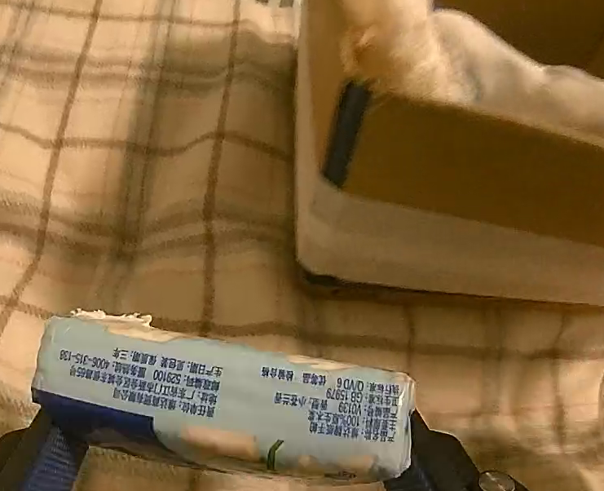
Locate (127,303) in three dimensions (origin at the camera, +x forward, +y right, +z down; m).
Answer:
(0.205, -0.074, 0.025)

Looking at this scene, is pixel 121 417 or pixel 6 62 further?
pixel 6 62

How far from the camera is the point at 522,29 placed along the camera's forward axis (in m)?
0.289

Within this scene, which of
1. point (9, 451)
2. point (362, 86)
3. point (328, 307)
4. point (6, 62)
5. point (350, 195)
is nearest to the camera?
point (9, 451)

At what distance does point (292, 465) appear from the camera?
80 mm

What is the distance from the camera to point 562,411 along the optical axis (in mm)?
218

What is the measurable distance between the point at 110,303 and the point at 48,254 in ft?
0.137

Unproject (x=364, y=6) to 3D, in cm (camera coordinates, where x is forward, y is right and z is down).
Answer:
(14.2, 2.1, -7.3)

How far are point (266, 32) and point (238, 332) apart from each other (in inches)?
8.12

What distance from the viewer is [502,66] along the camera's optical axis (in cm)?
22.2

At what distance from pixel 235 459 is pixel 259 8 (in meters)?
0.317

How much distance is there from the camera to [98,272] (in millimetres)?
220

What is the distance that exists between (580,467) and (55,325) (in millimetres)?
226

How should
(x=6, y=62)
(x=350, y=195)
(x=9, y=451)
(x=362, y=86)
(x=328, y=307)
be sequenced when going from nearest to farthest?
1. (x=9, y=451)
2. (x=362, y=86)
3. (x=350, y=195)
4. (x=328, y=307)
5. (x=6, y=62)

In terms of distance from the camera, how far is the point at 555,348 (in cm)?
23.4

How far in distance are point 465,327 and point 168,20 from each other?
25.2 centimetres

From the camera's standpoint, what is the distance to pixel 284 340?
197mm

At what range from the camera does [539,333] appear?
23.2 centimetres

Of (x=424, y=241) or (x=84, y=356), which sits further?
(x=424, y=241)

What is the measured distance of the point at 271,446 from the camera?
3.14 inches

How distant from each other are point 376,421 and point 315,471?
14 millimetres

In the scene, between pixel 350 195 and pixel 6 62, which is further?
pixel 6 62

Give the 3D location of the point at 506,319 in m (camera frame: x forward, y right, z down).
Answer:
(0.228, 0.100, 0.035)
